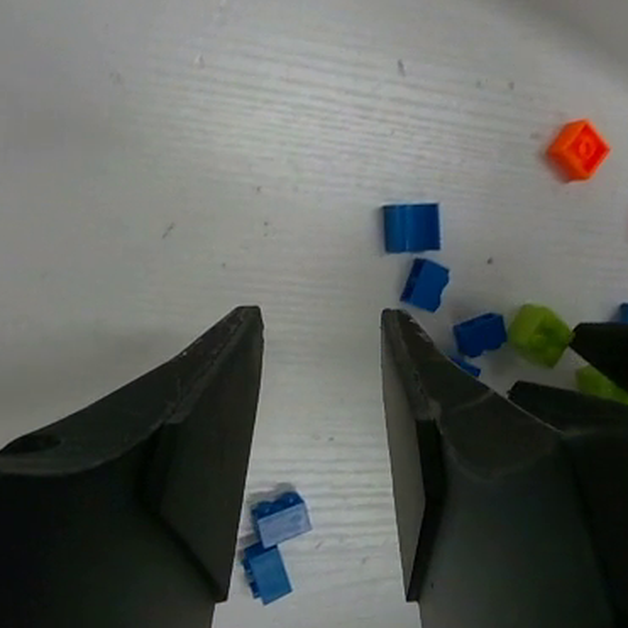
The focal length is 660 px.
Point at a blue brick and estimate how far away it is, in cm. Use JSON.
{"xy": [278, 518], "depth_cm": 20.0}
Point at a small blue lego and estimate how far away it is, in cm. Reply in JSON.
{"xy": [425, 283], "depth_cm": 21.6}
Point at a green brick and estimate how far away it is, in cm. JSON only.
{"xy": [539, 334], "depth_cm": 22.8}
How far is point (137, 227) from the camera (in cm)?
18.9
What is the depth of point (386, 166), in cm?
21.7
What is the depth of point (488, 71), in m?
0.231
